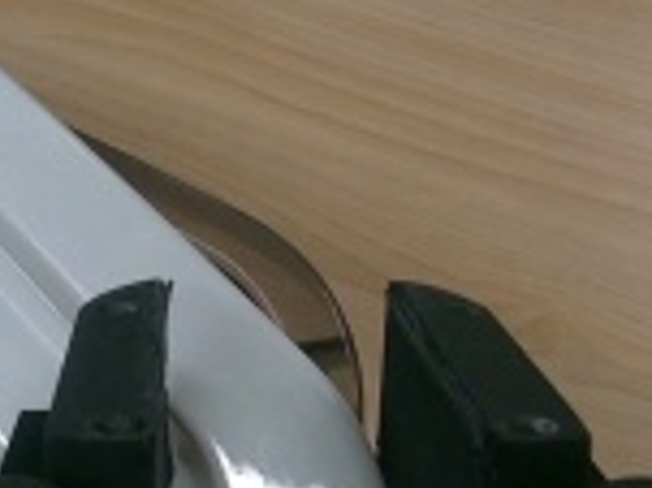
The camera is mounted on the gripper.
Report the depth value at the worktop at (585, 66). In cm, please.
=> 34.4 cm
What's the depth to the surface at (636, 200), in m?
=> 0.307 m
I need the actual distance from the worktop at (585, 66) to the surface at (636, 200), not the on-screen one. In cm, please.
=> 6.1 cm
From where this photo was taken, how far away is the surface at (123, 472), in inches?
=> 2.8 in
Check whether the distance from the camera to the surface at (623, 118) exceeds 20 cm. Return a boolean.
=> true
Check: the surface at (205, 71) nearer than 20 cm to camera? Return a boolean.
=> false
